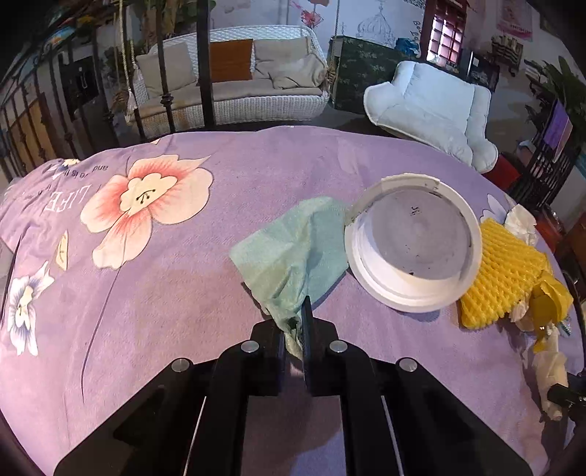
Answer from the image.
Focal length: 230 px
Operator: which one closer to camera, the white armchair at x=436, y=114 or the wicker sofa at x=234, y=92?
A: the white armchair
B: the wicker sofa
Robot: B
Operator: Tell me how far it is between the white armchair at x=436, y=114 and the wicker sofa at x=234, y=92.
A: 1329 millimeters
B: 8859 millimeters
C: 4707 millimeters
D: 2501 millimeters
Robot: A
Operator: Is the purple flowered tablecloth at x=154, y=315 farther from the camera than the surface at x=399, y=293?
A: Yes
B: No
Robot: B
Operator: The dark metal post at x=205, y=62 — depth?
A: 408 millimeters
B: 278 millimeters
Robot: A
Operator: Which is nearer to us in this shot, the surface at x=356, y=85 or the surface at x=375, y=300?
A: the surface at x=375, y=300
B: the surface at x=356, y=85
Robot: A
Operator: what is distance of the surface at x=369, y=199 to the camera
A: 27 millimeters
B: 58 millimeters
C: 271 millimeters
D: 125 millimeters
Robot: D
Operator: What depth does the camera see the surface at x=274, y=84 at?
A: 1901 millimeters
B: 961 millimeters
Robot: B
